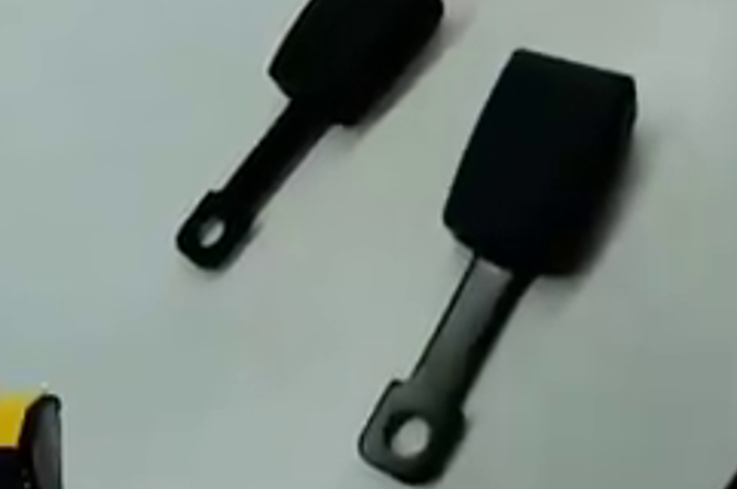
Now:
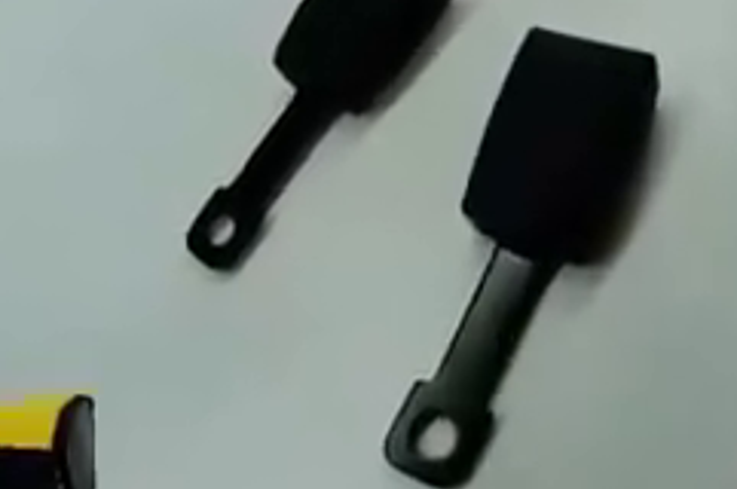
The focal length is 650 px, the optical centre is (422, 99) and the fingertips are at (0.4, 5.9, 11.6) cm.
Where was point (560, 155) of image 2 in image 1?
[539, 169]
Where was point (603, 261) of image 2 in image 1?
[578, 273]
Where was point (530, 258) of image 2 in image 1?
[507, 268]
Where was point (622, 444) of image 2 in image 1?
[589, 449]
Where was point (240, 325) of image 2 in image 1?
[224, 324]
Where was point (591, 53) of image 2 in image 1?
[572, 74]
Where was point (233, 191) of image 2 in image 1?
[224, 194]
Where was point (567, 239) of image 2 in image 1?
[543, 252]
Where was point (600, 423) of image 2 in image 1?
[569, 427]
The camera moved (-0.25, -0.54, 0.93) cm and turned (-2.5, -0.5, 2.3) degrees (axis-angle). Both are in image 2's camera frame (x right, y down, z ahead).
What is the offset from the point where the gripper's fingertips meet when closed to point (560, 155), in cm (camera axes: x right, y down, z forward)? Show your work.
In image 1: (539, 169)
Lens distortion: small
With the camera's turn undone = (539, 169) rotated by (2.5, 0.5, -2.3) degrees = (547, 136)
Parallax in y = 136 - 155 = -19 px
Pixels from centre = 136 - 99 = 37 px
Depth = (focal length × move down - pixels from centre × move ahead) / parallax = (650 × (-0.54) - 37 × 0.93) / (-19) = (-351 - 34.41) / (-19) = -385.41 / (-19) = 20.3 cm
Right of the camera = (x - centre x) × depth / focal length = (560 - 422) × 20.3 / 650 = 4.3 cm
Down from the camera = (y - centre y) × depth / focal length = (155 - 99) × 20.3 / 650 = 1.7 cm
From the fingertips = (right, down, depth) - fingertips = (4.3, 1.7, 20.3) - (0.4, 5.9, 11.6) = (3.9, -4.2, 8.7) cm
Between the fingers? no
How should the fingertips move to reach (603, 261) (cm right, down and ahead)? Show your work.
In image 1: (578, 273)
Lens distortion: small
With the camera's turn undone = (578, 273) rotated by (2.5, 0.5, -2.3) degrees = (589, 237)
Parallax in y = 237 - 261 = -24 px
Pixels from centre = 237 - 99 = 138 px
Depth = (focal length × move down - pixels from centre × move ahead) / parallax = (650 × (-0.54) - 138 × 0.93) / (-24) = (-351 - 128.34) / (-24) = -479.34 / (-24) = 20.0 cm
Right of the camera ≈ 5.9 cm
Down from the camera ≈ 5.2 cm
From the fingertips = (right, down, depth) - fingertips = (5.9, 5.2, 20.0) - (0.4, 5.9, 11.6) = (5.5, -0.7, 8.4) cm
Between the fingers? no
